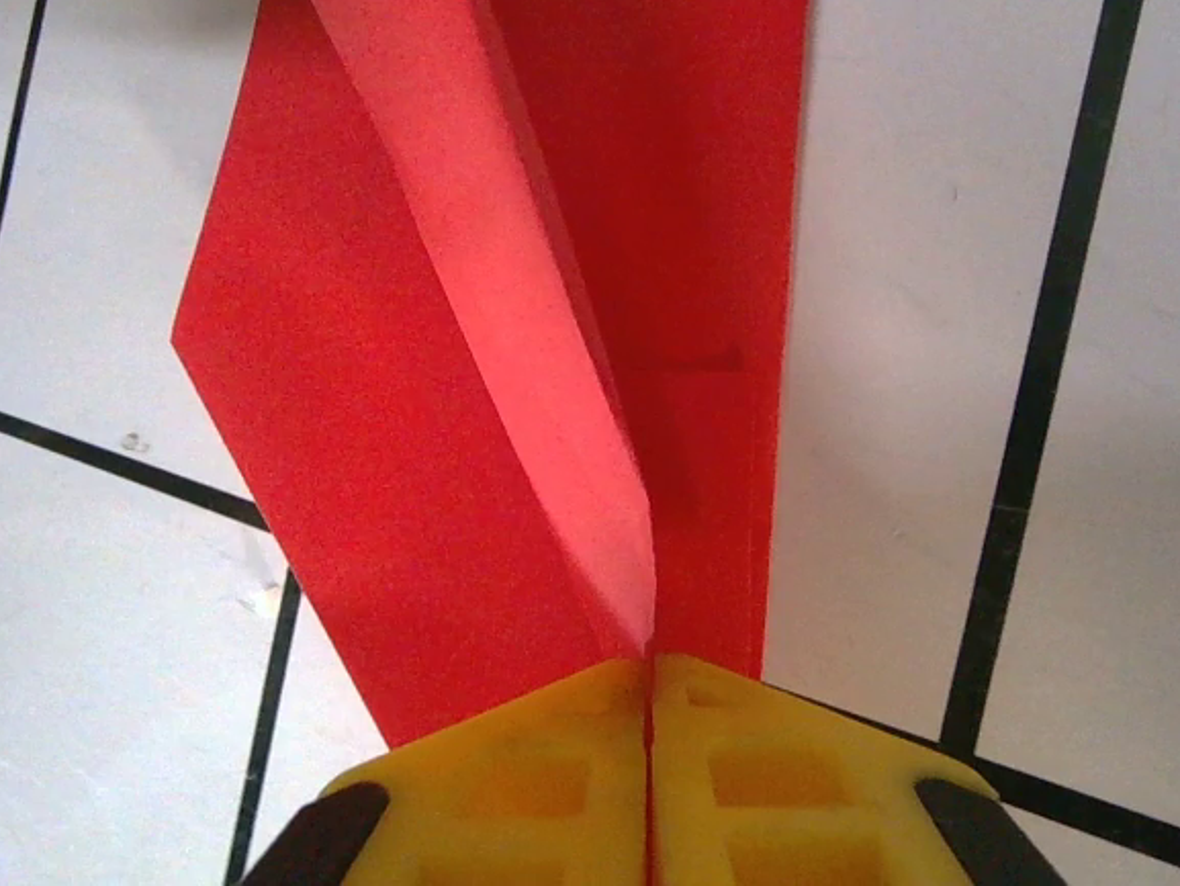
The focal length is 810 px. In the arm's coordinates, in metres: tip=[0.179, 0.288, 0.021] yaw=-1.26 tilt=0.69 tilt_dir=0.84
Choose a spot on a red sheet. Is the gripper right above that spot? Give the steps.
Red sheet: at (391, 332)
Spot straight below the gripper: (684, 679)
Offset right in the image ≈ -0.044 m
Offset up in the image ≈ 0.049 m
Image right, in the arm's axes = (cos(yaw), sin(yaw)) = (cos(-1.26), sin(-1.26)) = (0.306, -0.952)
Image up, in the arm's axes = (-sin(yaw), cos(yaw)) = (0.952, 0.306)
Move = offset right * image right + offset up * image up = -0.044 * (0.306, -0.952) + 0.049 * (0.952, 0.306) = (0.033, 0.057) m
Target = tip + move = (0.179, 0.288) + (0.033, 0.057) = (0.212, 0.345) m
Distance to move = sqrt(0.033^2 + 0.057^2) = 0.066 m
Lined up (within 0.02 m)? 0.066 >= 0.02, so no
